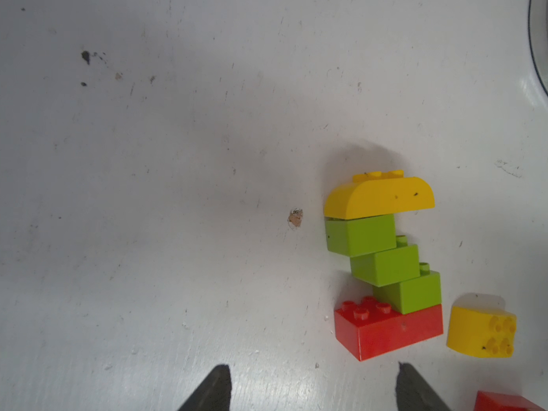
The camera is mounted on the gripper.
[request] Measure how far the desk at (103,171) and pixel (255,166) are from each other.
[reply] My estimate is 80 millimeters.
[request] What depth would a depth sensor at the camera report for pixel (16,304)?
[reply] It's 136 millimeters away.
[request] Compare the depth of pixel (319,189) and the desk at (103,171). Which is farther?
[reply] Looks like pixel (319,189).
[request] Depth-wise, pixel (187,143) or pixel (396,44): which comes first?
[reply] Pixel (187,143), by the look of it.
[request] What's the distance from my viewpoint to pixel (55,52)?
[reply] It's 144 millimeters away.
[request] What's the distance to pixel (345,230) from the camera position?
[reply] It's 151 millimeters away.
